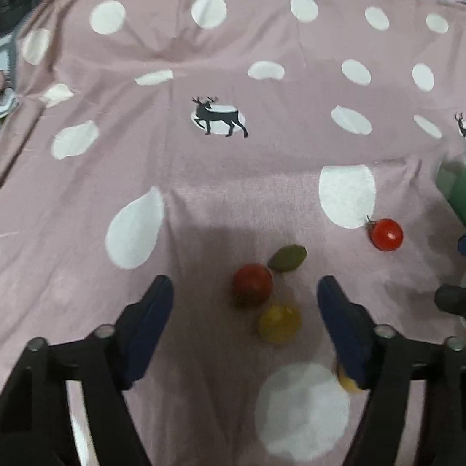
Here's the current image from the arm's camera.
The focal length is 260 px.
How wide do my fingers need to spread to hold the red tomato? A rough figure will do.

1 in.

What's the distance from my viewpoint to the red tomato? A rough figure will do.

6 in.

